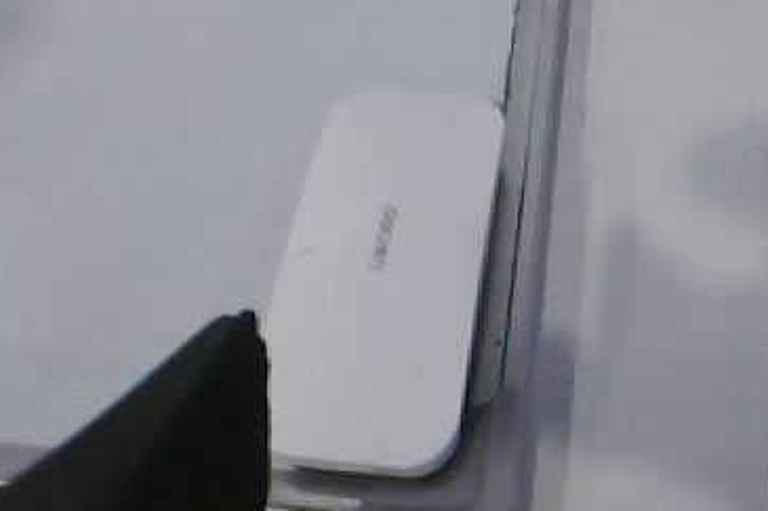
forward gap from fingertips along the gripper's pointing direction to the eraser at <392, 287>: 16 centimeters.
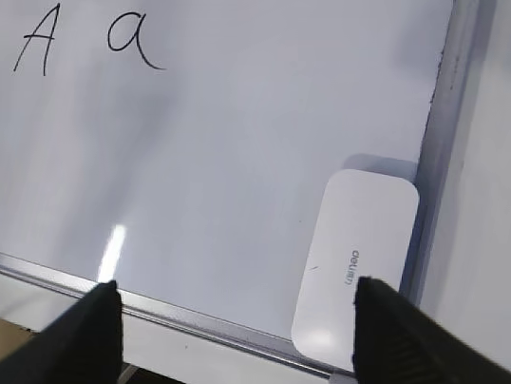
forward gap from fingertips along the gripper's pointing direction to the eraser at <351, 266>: 17 centimeters.
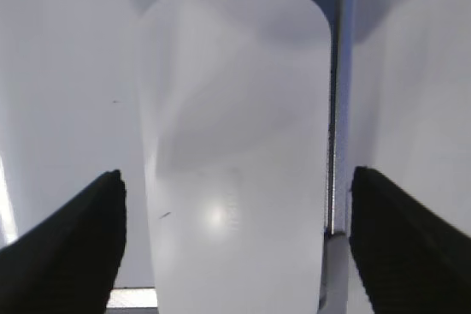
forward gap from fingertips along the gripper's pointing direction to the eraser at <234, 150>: 3 centimeters.
